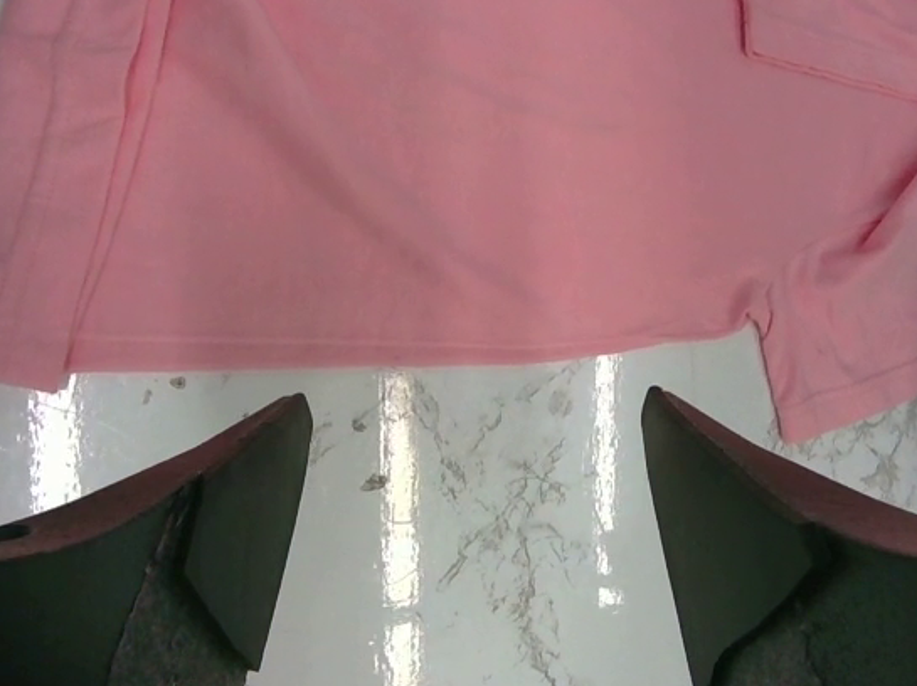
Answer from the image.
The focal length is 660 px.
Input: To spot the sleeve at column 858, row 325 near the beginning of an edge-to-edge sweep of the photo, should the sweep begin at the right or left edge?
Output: Right.
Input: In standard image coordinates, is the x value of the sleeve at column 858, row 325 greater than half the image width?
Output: Yes.
